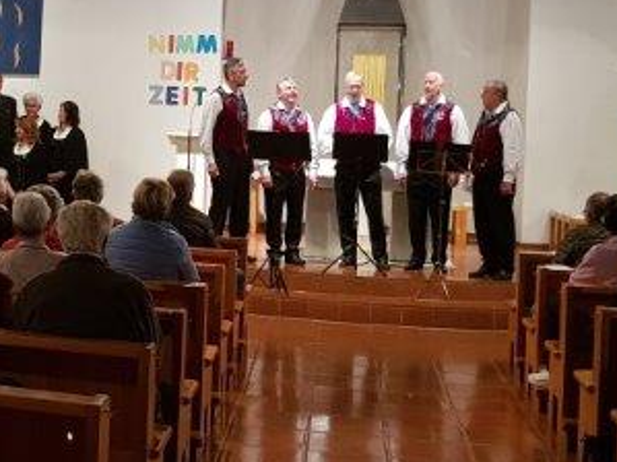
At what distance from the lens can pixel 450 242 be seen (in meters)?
10.8

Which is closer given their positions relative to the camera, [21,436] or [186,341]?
[21,436]

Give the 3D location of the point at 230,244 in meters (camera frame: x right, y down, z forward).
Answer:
(-0.43, 0.07, 6.62)

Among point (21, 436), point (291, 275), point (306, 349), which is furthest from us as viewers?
point (291, 275)

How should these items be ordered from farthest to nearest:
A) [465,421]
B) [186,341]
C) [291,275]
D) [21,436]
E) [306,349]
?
1. [291,275]
2. [306,349]
3. [465,421]
4. [186,341]
5. [21,436]

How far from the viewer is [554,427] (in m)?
5.21

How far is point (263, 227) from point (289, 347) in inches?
141

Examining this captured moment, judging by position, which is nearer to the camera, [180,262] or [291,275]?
[180,262]

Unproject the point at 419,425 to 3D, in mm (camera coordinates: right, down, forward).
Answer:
(450, 803, 5189)

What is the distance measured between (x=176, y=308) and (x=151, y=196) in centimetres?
64

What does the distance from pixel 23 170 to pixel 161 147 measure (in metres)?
1.23

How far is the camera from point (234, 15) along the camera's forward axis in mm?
10416

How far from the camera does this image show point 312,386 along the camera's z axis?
231 inches

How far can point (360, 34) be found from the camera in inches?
405

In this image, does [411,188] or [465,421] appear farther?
[411,188]

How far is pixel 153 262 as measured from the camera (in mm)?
4450

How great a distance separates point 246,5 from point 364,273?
122 inches

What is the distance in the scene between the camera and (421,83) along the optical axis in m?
10.4

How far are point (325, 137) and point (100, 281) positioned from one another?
19.7 ft

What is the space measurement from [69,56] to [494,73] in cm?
356

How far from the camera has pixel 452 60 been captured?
1052cm

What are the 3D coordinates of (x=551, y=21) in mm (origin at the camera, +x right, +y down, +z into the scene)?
(1861, -1621, 9697)

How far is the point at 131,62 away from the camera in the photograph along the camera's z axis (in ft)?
32.1
